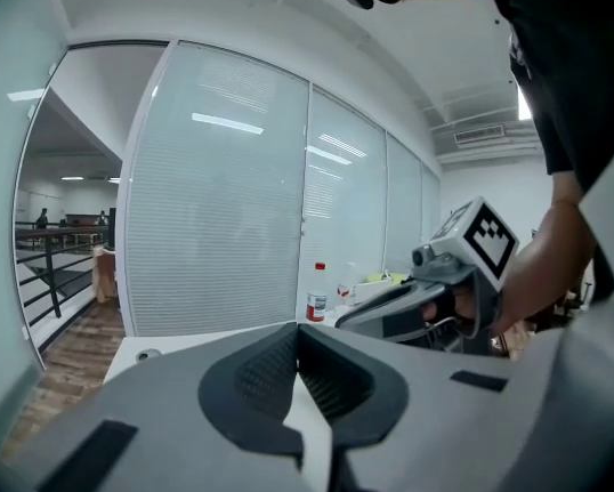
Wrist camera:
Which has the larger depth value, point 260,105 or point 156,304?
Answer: point 260,105
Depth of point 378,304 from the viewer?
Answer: roughly 18.8 centimetres
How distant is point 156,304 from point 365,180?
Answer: roughly 192.1 centimetres
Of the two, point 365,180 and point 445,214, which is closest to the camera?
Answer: point 365,180
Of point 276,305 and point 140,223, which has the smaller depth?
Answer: point 140,223
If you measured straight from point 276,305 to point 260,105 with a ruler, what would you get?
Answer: roughly 142.7 centimetres
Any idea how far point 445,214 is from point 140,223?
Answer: roughly 427.1 centimetres
